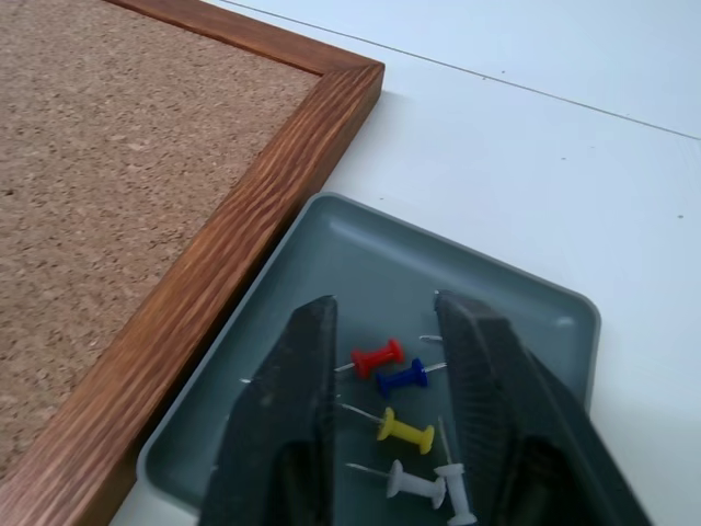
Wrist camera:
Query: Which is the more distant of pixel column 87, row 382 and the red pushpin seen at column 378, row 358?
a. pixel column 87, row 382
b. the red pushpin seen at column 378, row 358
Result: b
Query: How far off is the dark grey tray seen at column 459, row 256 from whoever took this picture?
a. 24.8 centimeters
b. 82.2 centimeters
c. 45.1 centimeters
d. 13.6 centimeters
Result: d
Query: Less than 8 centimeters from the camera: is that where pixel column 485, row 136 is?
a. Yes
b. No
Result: b
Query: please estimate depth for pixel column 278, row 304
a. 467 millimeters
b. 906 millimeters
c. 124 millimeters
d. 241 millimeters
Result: c
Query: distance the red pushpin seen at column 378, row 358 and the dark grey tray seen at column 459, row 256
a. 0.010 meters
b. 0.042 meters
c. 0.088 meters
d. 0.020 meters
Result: b
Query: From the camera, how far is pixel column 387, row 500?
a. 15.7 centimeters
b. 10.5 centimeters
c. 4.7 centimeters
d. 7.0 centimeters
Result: b
